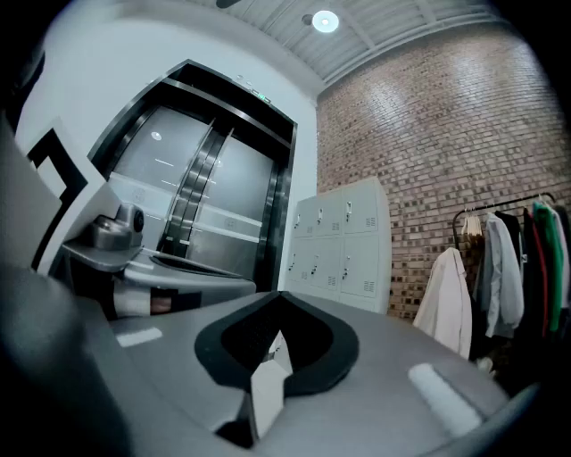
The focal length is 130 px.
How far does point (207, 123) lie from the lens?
116.6 centimetres

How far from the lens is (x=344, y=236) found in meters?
1.01

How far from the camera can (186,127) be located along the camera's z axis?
1.03 metres

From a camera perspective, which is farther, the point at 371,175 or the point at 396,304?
the point at 371,175

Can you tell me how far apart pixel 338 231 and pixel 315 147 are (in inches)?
70.53

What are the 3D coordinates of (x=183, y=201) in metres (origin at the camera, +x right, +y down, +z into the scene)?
(-0.903, -0.220, 1.024)

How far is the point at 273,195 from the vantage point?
65.42 inches

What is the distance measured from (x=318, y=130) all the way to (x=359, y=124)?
3.003ft

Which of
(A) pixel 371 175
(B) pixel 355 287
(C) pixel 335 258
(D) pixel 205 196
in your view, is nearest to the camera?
(B) pixel 355 287

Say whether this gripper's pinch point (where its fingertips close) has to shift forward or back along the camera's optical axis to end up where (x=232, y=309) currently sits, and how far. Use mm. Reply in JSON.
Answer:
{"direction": "back", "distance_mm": 33}

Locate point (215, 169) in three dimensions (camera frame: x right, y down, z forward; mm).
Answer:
(-717, -588, 1243)

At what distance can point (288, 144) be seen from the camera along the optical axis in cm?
168.1

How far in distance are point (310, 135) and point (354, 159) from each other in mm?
1051

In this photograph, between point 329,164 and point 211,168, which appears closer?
point 211,168

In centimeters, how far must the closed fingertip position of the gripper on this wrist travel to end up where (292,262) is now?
131.1

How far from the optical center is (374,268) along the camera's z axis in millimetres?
770

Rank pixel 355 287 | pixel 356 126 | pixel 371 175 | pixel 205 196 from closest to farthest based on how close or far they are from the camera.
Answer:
pixel 355 287
pixel 205 196
pixel 371 175
pixel 356 126

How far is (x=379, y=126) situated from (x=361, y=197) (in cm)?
133.2

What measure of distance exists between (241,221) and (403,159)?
1.86 metres

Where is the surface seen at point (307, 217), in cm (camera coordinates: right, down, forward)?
(23.4, -9.1, 138.7)

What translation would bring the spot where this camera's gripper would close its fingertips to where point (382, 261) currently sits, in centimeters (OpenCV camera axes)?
(64.1, 17.6, 64.5)

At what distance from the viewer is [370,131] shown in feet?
4.68

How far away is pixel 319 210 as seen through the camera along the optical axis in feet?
4.20

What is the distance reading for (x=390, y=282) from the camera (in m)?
0.95

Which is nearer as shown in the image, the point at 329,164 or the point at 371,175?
the point at 371,175

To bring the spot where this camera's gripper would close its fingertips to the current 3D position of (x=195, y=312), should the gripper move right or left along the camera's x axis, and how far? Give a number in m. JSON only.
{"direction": "left", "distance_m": 0.044}

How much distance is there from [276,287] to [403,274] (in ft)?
3.86
